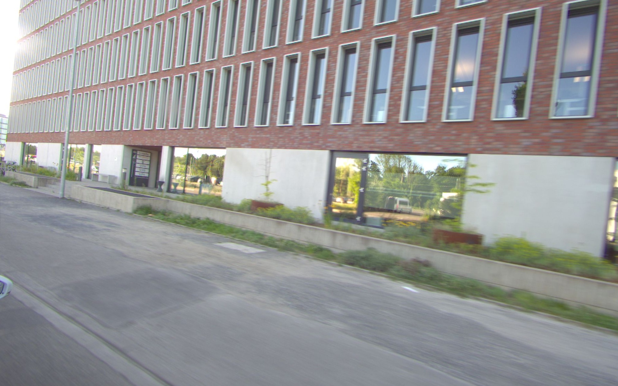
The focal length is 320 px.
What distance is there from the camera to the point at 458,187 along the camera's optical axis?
9824 millimetres

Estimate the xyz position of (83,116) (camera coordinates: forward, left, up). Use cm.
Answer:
(2495, 1781, 647)

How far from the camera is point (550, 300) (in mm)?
5872

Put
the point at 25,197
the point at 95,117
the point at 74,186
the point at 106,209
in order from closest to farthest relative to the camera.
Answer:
the point at 106,209 → the point at 25,197 → the point at 74,186 → the point at 95,117

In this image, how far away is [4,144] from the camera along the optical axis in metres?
36.6

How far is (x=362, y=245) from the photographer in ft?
26.3

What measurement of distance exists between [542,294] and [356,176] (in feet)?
149

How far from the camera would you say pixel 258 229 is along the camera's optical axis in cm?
1002

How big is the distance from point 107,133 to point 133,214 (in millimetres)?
14348

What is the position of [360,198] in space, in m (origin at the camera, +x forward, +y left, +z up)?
(11.59, -1.81, 0.12)

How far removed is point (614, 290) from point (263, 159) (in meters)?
11.8

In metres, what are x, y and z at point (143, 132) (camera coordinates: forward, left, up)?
(19.90, 10.47, 4.19)

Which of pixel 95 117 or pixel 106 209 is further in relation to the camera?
pixel 95 117

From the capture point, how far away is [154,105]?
19.2m

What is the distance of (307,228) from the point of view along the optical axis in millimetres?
9007

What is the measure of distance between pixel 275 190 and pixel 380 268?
7518 mm

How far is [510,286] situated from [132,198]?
40.5 ft

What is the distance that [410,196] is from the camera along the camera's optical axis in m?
10.6

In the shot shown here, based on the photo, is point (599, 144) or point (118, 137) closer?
point (599, 144)

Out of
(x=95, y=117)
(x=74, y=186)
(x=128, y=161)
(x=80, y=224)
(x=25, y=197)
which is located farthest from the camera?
(x=95, y=117)

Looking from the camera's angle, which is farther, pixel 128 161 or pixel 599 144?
pixel 128 161

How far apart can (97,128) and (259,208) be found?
19.4 metres

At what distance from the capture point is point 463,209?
7964mm
